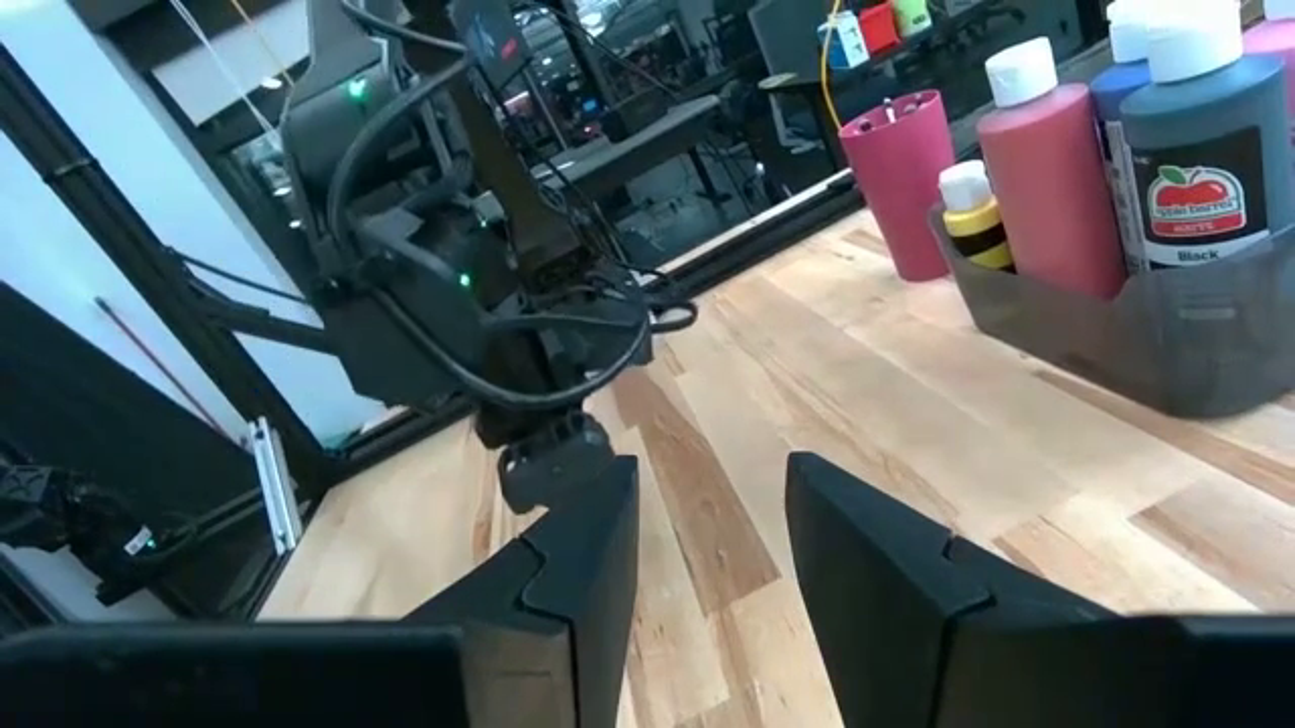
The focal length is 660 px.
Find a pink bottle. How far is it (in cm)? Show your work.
Position in the image: (1041, 148)
Endpoints: (1021, 46), (1069, 290)
Span in pixels = √((1069 − 1021)² + (290 − 46)²) = 249 px
Physical span ≈ 12.3 cm
Depth = focal length × physical span / span in pixels = 660 × 12.3 / 249 = 32.6 cm
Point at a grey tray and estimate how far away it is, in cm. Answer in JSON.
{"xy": [1184, 344], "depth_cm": 27.8}
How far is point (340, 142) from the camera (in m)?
0.301
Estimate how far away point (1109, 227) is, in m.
0.313
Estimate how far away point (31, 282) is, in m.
3.131
